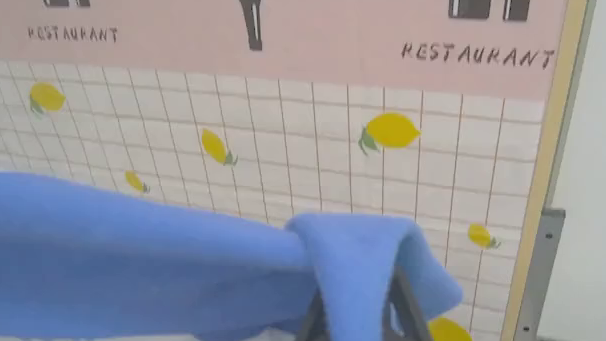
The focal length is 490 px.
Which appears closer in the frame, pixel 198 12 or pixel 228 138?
pixel 198 12

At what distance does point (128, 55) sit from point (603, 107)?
0.712 m

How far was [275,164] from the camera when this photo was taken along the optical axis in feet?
2.510

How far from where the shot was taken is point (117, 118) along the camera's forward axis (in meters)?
0.848

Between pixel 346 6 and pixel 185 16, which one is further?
pixel 185 16

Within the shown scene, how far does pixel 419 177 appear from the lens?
0.674 meters

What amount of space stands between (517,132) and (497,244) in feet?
0.548

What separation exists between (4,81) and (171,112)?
34.0 cm

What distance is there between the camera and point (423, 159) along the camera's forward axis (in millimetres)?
660

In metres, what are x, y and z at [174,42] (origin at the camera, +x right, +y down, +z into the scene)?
(-0.178, -0.179, 0.740)

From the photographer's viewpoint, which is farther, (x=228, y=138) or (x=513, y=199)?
(x=228, y=138)

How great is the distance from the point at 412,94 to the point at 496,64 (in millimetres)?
107

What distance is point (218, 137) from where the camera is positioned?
78.6 cm

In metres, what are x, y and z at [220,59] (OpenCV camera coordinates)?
(-0.112, -0.153, 0.722)

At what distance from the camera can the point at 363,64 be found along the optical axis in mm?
642

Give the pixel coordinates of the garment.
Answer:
[87,257]

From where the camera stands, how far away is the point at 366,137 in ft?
2.237

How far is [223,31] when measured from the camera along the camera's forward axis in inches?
27.63
